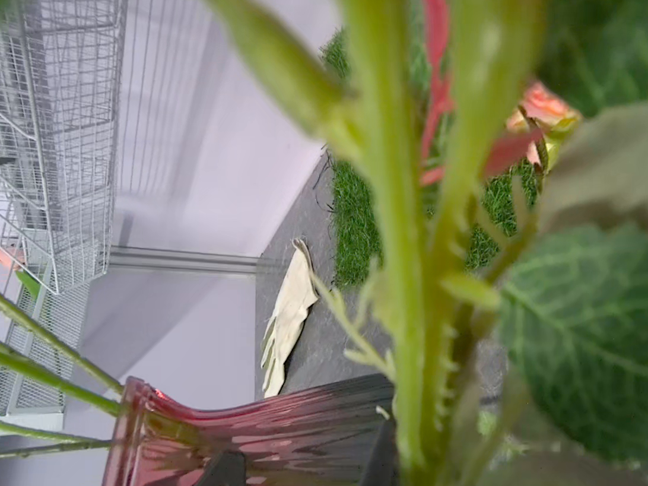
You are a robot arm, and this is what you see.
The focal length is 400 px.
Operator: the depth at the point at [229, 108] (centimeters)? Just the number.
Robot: 61.2
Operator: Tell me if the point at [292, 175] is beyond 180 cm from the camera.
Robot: no
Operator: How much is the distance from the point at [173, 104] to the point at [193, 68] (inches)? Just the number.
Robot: 2.9
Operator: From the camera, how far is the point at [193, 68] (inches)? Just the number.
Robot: 22.0
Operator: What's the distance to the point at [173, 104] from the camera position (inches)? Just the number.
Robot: 24.0
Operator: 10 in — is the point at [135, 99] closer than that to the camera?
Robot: no
